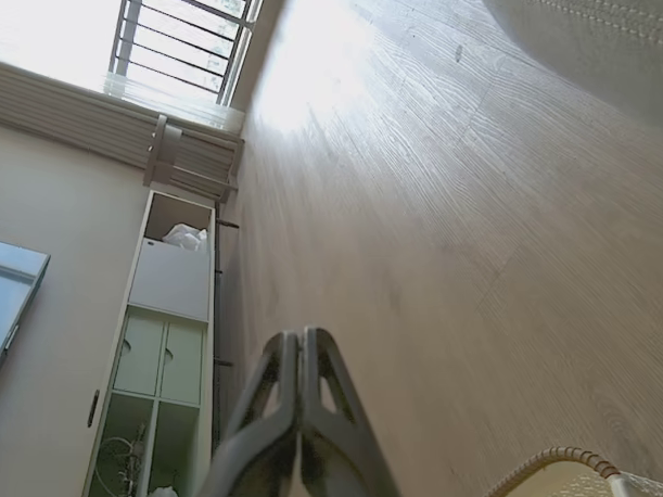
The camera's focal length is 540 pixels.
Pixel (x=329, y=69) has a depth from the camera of 1.87 metres.
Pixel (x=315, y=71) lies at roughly 2.04 metres from the camera.
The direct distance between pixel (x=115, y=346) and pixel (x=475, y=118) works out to 1.30 metres.
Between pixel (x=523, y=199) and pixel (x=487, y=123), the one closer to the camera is pixel (x=523, y=199).
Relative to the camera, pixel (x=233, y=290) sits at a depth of 2.48 metres.
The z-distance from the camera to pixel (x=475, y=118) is 0.93 metres.
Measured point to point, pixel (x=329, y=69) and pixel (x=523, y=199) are 1.26 metres apart.
